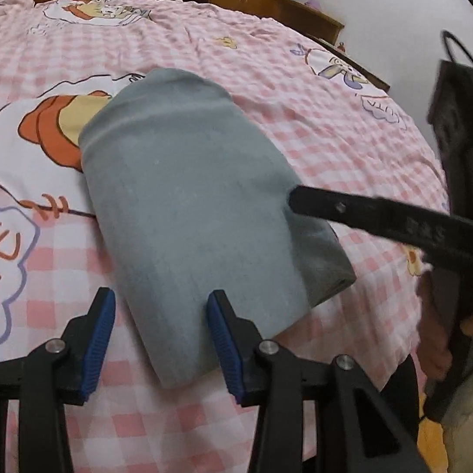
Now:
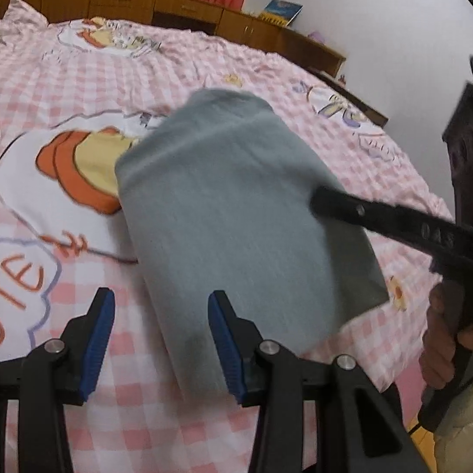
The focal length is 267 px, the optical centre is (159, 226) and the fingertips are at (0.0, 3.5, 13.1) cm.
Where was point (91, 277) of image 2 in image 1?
[71, 240]
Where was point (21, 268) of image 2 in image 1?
out of view
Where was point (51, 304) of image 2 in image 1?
[28, 272]
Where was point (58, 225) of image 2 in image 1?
[38, 189]
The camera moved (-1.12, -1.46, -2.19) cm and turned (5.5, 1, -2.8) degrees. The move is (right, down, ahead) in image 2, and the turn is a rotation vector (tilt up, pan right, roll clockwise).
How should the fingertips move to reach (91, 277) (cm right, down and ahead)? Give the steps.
Match in image 1: (71, 240)
Lens distortion: small
With the camera's turn undone = (71, 240) rotated by (-5.5, -1, 2.8) degrees = (64, 262)
Disparity in x = 64 - 91 = -27 px
Pixels from centre = 64 - 159 = -95 px
Depth = (focal length * move right - pixels from centre * move ahead) / disparity = (267 * (-1.12) - (-95) * (-2.19)) / (-27) = (-299.04 - 208.05) / (-27) = -507.09 / (-27) = 18.8 cm
Right of the camera: about -5.0 cm
Down from the camera: about 3.7 cm
Offset = (right, down, depth) - fingertips = (-5.0, 3.7, 18.8) - (0.0, 3.5, 13.1) = (-5.0, 0.2, 5.7) cm
Would closing now pinch that exact spot? no
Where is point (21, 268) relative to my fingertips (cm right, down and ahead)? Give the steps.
Match in image 1: out of view, so can't triangulate
Depth by eye: about 17.3 cm
Right of the camera: about -10.0 cm
Down from the camera: about 3.0 cm
Offset = (right, down, depth) - fingertips = (-10.0, 3.0, 17.3) - (0.0, 3.5, 13.1) = (-10.0, -0.5, 4.2) cm
Would closing now pinch that exact spot? no
